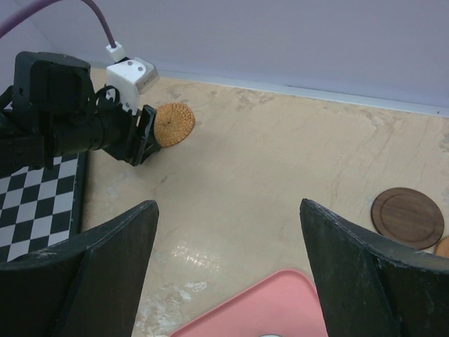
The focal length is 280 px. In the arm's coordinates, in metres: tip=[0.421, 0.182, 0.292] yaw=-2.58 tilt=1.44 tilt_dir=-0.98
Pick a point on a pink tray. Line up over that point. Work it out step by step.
Pink tray: at (279, 305)
Going straight down, the gripper lands at: (269, 289)
Gap right in the picture ≈ 0.012 m
Gap up in the picture ≈ -0.020 m
Picture right, in the arm's axes = (cos(yaw), sin(yaw)) = (cos(-2.58), sin(-2.58)) = (-0.846, -0.533)
Picture up, in the arm's axes = (-sin(yaw), cos(yaw)) = (0.533, -0.846)
Move = gap right × picture right + gap up × picture up = 0.012 × (-0.846, -0.533) + (-0.020) × (0.533, -0.846) = (-0.021, 0.011) m
New position = tip + move = (0.421, 0.182) + (-0.021, 0.011) = (0.400, 0.193) m
Distance to move = √((-0.021)² + 0.011²) = 0.024 m
Lined up already (within 0.02 m)? 0.024 ≥ 0.02, so no
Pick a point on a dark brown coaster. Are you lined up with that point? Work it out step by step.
Dark brown coaster: at (405, 215)
Going straight down, the gripper lands at: (269, 289)
Gap right in the picture ≈ 0.196 m
Gap up in the picture ≈ 0.088 m
Picture right, in the arm's axes = (cos(yaw), sin(yaw)) = (cos(-2.58), sin(-2.58)) = (-0.846, -0.533)
Picture up, in the arm's axes = (-sin(yaw), cos(yaw)) = (0.533, -0.846)
Move = gap right × picture right + gap up × picture up = 0.196 × (-0.846, -0.533) + 0.088 × (0.533, -0.846) = (-0.119, -0.179) m
New position = tip + move = (0.421, 0.182) + (-0.119, -0.179) = (0.302, 0.003) m
Distance to move = √((-0.119)² + (-0.179)²) = 0.215 m
Lined up (within 0.02 m)? 0.215 ≥ 0.02, so no
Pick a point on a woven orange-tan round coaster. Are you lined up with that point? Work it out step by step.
Woven orange-tan round coaster: at (175, 119)
Going straight down, the gripper lands at: (269, 289)
Gap right in the picture ≈ -0.160 m
Gap up in the picture ≈ 0.315 m
Picture right, in the arm's axes = (cos(yaw), sin(yaw)) = (cos(-2.58), sin(-2.58)) = (-0.846, -0.533)
Picture up, in the arm's axes = (-sin(yaw), cos(yaw)) = (0.533, -0.846)
Move = gap right × picture right + gap up × picture up = -0.160 × (-0.846, -0.533) + 0.315 × (0.533, -0.846) = (0.303, -0.181) m
New position = tip + move = (0.421, 0.182) + (0.303, -0.181) = (0.724, 0.001) m
Distance to move = √(0.303² + (-0.181)²) = 0.353 m
Lined up (within 0.02 m)? 0.353 ≥ 0.02, so no
